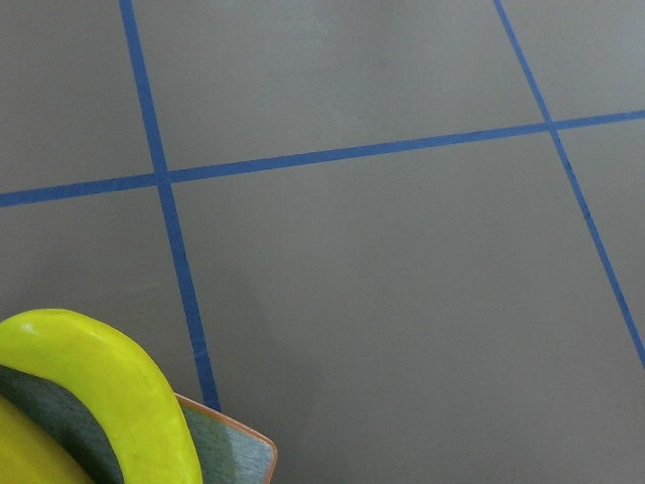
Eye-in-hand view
I'm wondering how far the spot at pixel 634,31 is from the spot at pixel 618,393. (in inches) No need to be exact. Reply in plain English. Answer: As the crow flies, the spot at pixel 618,393 to the spot at pixel 634,31 is 18 inches.
Can you tell how far the spot at pixel 590,195 is from the camera? (in inches) No need to be exact. Reply in plain English. Answer: The distance between the camera and the spot at pixel 590,195 comes out to 19 inches.
Please tell me the depth of the spot at pixel 618,393 as seen from the camera. (in inches) No need to be exact. Reply in plain English. Answer: The distance between the lens and the spot at pixel 618,393 is 17 inches.
The spot at pixel 383,195 — depth? (in inches) No need to be exact. Reply in plain English. Answer: In this image, the depth of the spot at pixel 383,195 is roughly 17 inches.
Next: the spot at pixel 1,354 or the spot at pixel 469,431, which is closer to the camera? Reply in plain English. Answer: Between the spot at pixel 1,354 and the spot at pixel 469,431, the one that comes first in depth is the spot at pixel 1,354.
Say whether the spot at pixel 38,239 sits closer to the lens than the spot at pixel 634,31 does. Answer: Yep.
Give an estimate of the distance between the spot at pixel 1,354 and the spot at pixel 38,239. (in inches) No need to be exact. Reply in plain English. Answer: The Euclidean distance from the spot at pixel 1,354 to the spot at pixel 38,239 measures 5 inches.
Estimate, in the real 3D scene, the distance from the spot at pixel 383,195 to the spot at pixel 469,431. (in inches) No need to be exact. Reply in plain English. Answer: The Euclidean distance from the spot at pixel 383,195 to the spot at pixel 469,431 measures 8 inches.
